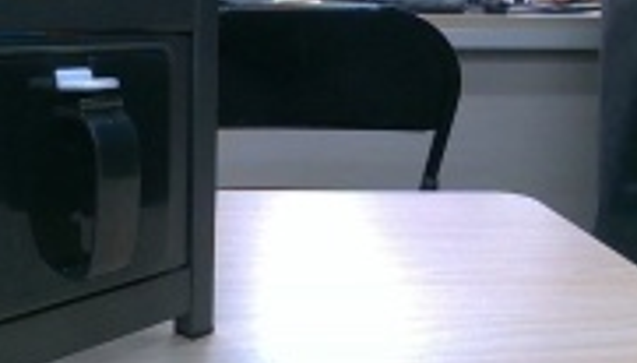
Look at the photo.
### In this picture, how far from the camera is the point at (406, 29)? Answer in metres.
The camera is 1.045m from the point at (406, 29).

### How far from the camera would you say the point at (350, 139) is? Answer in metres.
It's about 1.356m away.

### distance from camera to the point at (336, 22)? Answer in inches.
The depth is 41.2in.

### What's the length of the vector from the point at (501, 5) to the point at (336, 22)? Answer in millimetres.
My estimate is 816mm.

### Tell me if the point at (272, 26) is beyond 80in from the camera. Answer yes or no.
No

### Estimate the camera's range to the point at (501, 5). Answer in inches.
That's 69.0in.

